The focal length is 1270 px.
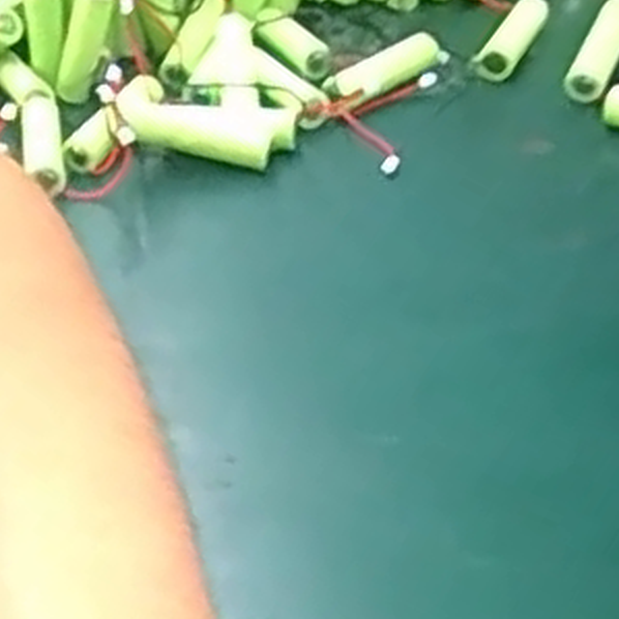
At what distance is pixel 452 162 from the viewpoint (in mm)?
458

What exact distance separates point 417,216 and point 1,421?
0.210m

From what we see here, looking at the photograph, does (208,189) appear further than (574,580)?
Yes

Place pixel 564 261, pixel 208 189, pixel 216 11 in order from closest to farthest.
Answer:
pixel 564 261
pixel 208 189
pixel 216 11

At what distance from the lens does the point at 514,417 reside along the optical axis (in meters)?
0.350

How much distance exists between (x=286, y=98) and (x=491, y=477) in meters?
0.180

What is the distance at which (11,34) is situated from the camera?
48.6cm

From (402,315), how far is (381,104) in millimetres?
122

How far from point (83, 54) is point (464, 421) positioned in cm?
23.6

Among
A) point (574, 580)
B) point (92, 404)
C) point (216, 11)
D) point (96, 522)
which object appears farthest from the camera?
point (216, 11)

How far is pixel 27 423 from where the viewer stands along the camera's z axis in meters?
0.257

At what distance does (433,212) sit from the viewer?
1.419ft

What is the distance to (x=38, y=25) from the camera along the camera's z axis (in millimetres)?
489

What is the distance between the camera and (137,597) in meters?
0.233

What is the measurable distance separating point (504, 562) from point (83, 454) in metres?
0.112

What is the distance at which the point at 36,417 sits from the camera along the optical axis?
10.17 inches

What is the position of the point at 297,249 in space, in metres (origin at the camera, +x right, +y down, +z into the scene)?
(-0.004, -0.020, 0.425)

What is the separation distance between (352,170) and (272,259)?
0.172 ft

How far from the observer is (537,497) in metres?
0.328

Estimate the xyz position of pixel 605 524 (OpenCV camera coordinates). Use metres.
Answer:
(0.072, 0.053, 0.317)

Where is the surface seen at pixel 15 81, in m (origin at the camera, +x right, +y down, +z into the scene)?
(-0.113, -0.088, 0.487)

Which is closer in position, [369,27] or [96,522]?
[96,522]

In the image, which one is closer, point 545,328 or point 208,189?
point 545,328
